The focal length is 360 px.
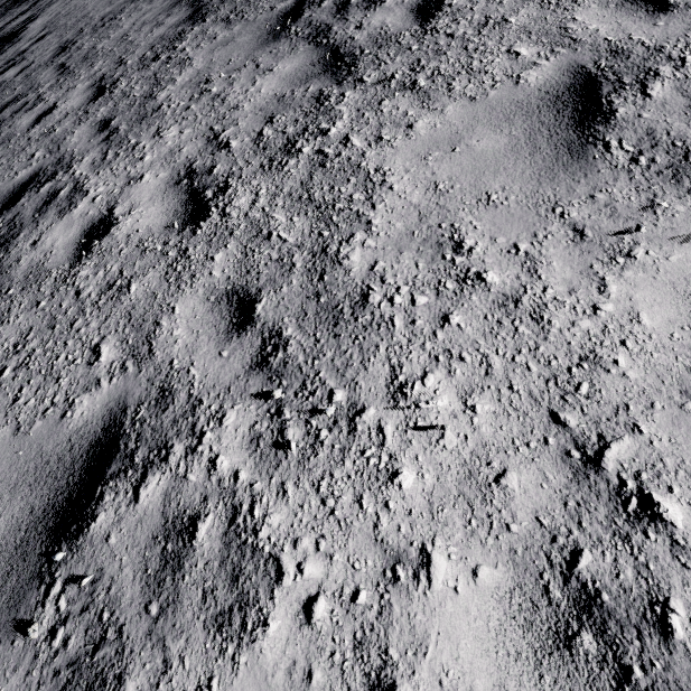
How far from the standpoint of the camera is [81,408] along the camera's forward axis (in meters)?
2.34

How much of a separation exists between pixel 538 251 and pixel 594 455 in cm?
116

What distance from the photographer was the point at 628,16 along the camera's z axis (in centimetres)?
289

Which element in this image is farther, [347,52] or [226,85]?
[226,85]

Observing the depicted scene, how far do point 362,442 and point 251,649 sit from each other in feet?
3.17

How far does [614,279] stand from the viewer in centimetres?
193

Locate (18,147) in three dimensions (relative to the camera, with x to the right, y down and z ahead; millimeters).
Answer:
(-4661, -2831, 5069)

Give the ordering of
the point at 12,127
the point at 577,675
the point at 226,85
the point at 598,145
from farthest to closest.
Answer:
the point at 12,127 → the point at 226,85 → the point at 598,145 → the point at 577,675

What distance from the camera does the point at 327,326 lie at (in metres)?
2.18

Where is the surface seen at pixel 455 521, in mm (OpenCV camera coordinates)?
(482, 771, 1584)

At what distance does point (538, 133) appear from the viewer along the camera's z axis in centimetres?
251

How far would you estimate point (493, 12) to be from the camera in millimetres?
3411

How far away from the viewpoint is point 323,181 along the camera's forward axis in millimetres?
2853

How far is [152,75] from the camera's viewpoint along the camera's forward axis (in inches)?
197

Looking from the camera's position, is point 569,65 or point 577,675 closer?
point 577,675

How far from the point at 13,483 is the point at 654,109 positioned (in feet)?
15.6

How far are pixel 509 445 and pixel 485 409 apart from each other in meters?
0.19

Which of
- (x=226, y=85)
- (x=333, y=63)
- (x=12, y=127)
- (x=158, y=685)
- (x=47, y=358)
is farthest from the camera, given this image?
(x=12, y=127)

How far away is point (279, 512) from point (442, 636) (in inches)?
33.2

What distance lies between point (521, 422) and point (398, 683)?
117 centimetres

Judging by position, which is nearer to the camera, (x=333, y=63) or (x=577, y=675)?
(x=577, y=675)

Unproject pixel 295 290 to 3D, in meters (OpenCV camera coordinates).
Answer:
(-0.33, -0.37, 2.38)

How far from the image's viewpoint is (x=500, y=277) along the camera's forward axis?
2.08 meters
